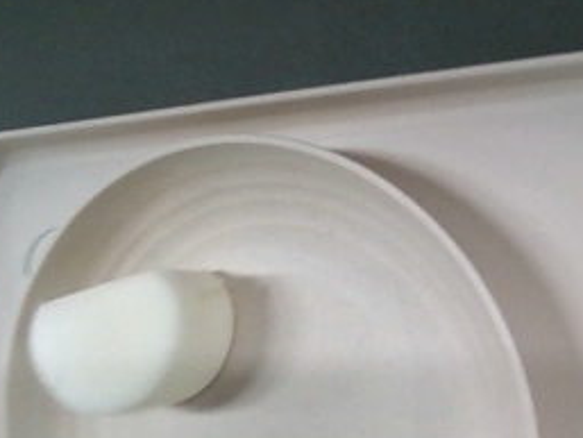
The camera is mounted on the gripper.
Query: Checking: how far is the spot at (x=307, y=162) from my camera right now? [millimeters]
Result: roughly 281 millimeters
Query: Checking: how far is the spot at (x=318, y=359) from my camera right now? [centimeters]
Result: roughly 28.7 centimeters
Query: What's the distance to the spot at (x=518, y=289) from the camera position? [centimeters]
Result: roughly 25.6 centimeters
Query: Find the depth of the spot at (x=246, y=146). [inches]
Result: roughly 11.2 inches
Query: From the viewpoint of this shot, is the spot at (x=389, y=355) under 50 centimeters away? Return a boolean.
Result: true
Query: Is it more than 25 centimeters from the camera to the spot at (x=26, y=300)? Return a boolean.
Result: true
